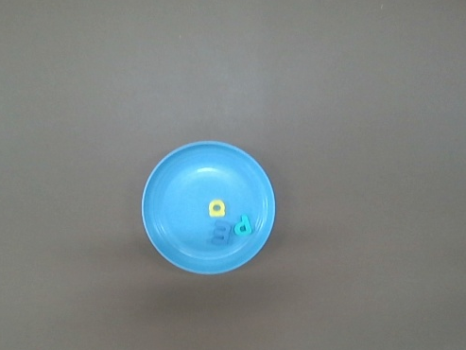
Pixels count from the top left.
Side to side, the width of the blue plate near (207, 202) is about 0.196 m.
